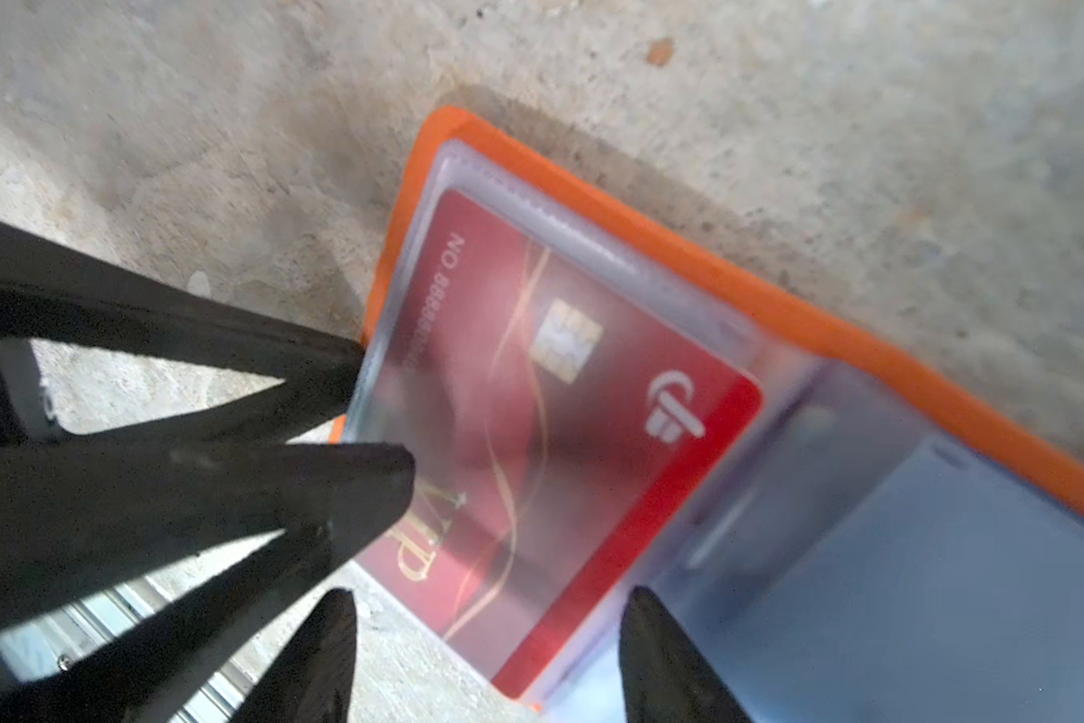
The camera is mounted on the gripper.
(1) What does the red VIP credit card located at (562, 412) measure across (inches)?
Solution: 2.2
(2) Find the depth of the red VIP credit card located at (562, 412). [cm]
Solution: 9.1
